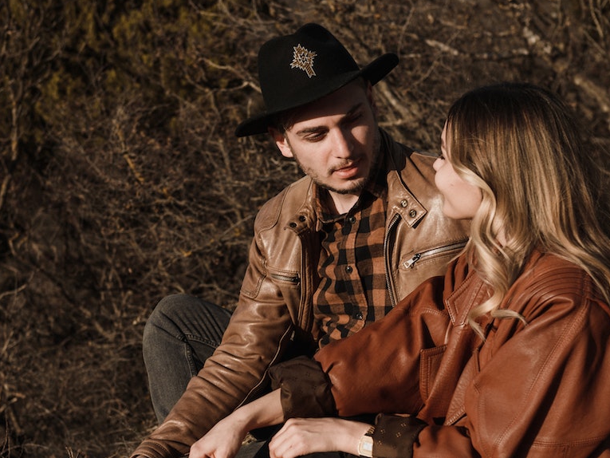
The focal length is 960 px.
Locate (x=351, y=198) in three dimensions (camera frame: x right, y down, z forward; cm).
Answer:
(14, -9, 286)

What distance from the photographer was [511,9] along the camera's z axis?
6734mm

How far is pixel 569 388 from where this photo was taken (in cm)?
185

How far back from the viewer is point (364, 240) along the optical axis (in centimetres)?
288

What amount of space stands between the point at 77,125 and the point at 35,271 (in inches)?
43.9

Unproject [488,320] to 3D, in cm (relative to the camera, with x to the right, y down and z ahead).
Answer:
(40, 20, 210)

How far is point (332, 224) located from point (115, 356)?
4108 millimetres

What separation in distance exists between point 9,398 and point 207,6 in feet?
11.2

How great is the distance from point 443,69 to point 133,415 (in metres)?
3.18

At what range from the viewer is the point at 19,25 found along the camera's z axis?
6603 millimetres

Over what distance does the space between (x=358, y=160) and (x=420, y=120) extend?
12.9 ft

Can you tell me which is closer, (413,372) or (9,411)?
(413,372)

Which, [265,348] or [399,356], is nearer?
[399,356]

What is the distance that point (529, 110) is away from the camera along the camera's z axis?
2.10 m

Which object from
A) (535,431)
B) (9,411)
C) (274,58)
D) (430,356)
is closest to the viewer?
(535,431)

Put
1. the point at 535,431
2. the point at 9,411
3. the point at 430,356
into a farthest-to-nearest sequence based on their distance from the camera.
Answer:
1. the point at 9,411
2. the point at 430,356
3. the point at 535,431

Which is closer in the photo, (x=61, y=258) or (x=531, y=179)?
(x=531, y=179)

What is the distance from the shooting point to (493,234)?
210 centimetres

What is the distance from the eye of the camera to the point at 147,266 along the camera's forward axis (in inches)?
263

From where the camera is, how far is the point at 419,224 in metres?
2.78

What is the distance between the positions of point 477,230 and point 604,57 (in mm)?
5116

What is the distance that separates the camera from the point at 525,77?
7.04m

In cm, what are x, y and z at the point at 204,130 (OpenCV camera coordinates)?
(-68, -66, 657)
